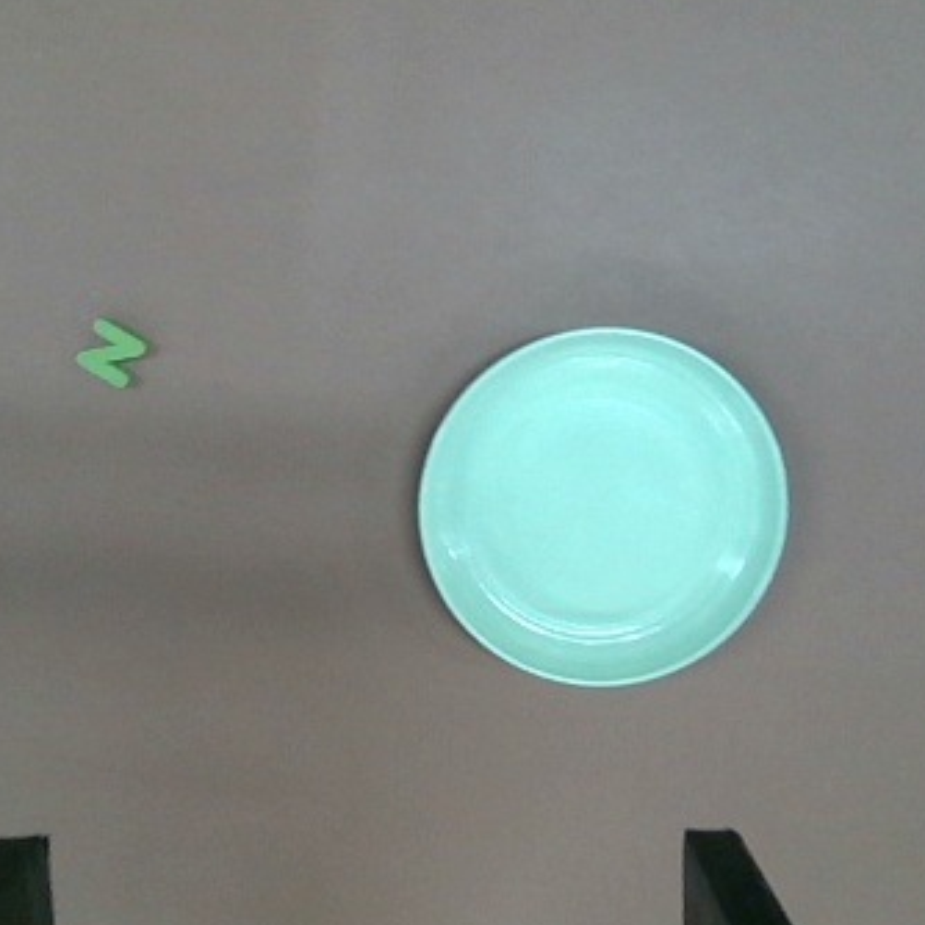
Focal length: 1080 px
1. Distance the end effector must still advance to draw level with the mint green plate at column 602, row 486 (cm)? Format: JSON
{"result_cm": 43.6}
2. side-to-side offset of the mint green plate at column 602, row 486 from fingertips
Give it in cm. Format: JSON Count right as positive.
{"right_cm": 10.6}
